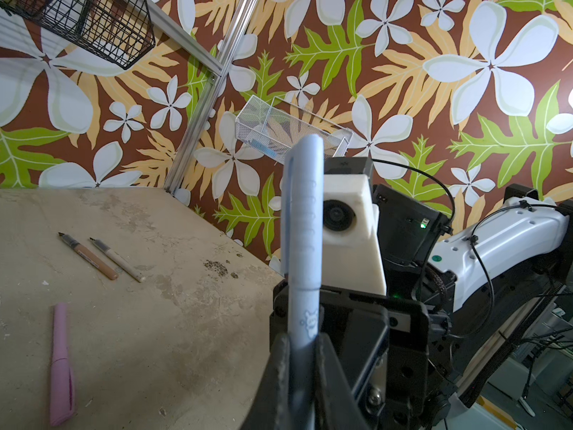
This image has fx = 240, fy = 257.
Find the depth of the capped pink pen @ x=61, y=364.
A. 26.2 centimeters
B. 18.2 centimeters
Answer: A
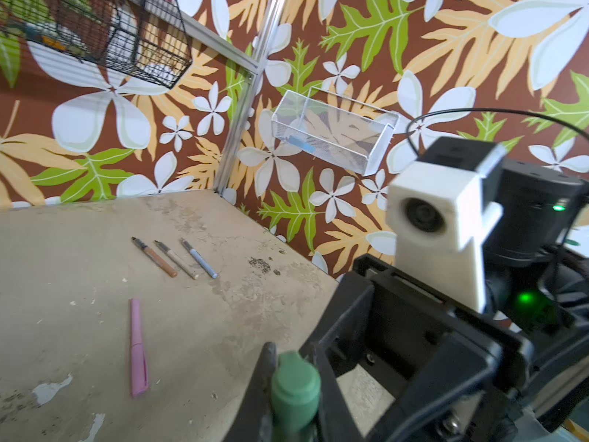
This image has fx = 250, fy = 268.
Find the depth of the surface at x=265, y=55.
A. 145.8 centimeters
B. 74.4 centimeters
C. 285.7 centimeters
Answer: B
